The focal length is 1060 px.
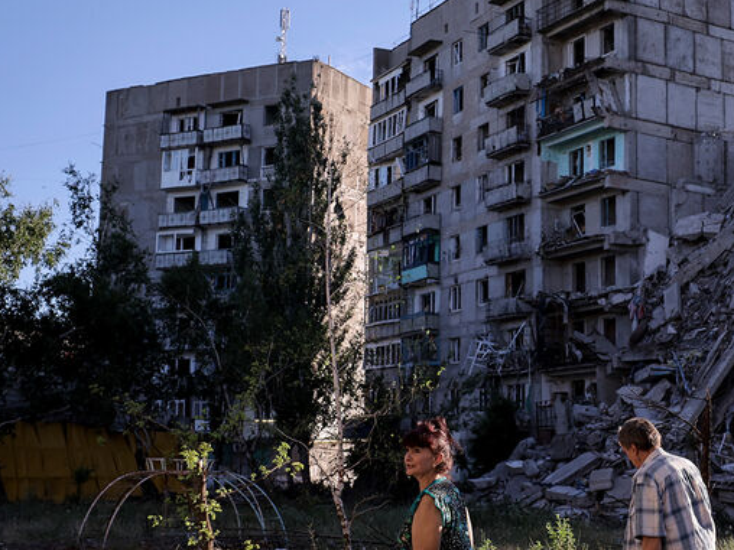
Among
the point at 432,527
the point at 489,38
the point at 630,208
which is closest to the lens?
the point at 432,527

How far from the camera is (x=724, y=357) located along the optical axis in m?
34.2

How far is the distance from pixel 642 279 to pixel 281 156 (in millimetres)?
15012

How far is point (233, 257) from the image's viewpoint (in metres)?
36.8

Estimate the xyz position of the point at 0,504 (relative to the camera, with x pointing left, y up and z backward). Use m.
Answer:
(10.21, -6.54, -32.29)

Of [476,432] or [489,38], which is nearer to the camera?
[476,432]

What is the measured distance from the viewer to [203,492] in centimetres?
1594

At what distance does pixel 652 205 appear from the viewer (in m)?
42.1

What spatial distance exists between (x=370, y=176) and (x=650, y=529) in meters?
56.2

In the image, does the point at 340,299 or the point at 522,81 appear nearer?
the point at 340,299

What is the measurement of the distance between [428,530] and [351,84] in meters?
62.1

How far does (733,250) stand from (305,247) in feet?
51.0

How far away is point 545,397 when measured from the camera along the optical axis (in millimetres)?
43879

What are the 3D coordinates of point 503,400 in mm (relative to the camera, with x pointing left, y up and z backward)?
(-5464, -5051, -42413)

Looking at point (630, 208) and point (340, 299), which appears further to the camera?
point (630, 208)

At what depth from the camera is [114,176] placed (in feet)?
225

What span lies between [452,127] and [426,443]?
49.1 metres

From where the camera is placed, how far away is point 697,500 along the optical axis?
6128 millimetres

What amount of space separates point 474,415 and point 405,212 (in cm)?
1618

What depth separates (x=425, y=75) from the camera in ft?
187

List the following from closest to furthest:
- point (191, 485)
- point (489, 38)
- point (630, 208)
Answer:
point (191, 485) → point (630, 208) → point (489, 38)

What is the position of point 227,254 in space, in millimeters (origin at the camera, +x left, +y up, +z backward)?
(7543, 1104, -61325)

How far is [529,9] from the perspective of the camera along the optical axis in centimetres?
4825
